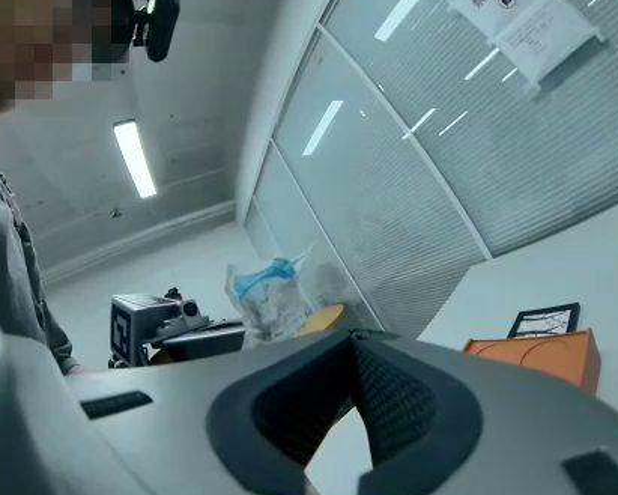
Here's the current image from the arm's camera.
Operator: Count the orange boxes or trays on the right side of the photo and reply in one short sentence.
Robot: There is one orange box on the right.
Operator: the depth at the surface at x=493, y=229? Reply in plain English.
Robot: From the viewpoint of this photo, the surface at x=493, y=229 is 0.76 m away.
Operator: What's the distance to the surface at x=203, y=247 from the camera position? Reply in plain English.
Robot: The surface at x=203, y=247 is at a depth of 3.70 m.
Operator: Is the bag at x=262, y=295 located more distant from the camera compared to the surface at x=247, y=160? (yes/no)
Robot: No.
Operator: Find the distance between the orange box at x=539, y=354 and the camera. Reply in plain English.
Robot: From the viewpoint of this photo, the orange box at x=539, y=354 is 0.23 m away.
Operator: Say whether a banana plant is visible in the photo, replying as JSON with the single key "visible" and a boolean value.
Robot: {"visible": false}
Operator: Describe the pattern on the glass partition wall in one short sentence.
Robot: The glass partition has a pattern of fine parallel lines.
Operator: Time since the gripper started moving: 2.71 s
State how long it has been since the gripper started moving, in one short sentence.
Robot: It has been 2.71 s since the gripper started moving.
